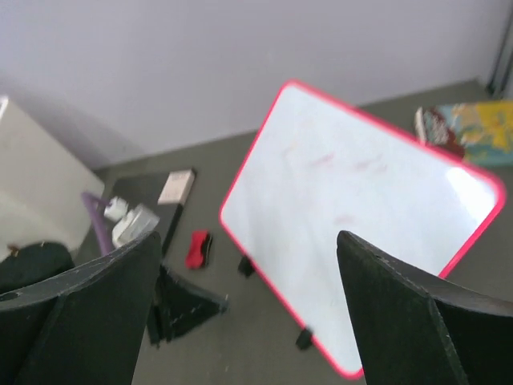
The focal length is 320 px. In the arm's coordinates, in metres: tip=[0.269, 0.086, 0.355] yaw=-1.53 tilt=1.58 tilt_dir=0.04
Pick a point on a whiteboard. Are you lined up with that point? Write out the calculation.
Whiteboard: at (326, 168)
Spot straight below the gripper: (335, 376)
Offset right in the picture ≈ 0.041 m, ignoring height (the point only appears left of the landing spot because of the viewpoint)
Offset up in the picture ≈ 0.227 m
Picture right, in the arm's axes = (cos(yaw), sin(yaw)) = (cos(-1.53), sin(-1.53)) = (0.041, -0.999)
Picture up, in the arm's axes = (-sin(yaw), cos(yaw)) = (0.999, 0.041)
Move = offset right × picture right + offset up × picture up = 0.041 × (0.041, -0.999) + 0.227 × (0.999, 0.041) = (0.228, -0.032) m
New position = tip + move = (0.269, 0.086) + (0.228, -0.032) = (0.497, 0.054) m
Distance to move = √(0.228² + (-0.032)²) = 0.230 m
Lined up (within 0.02 m)? 0.230 ≥ 0.02, so no
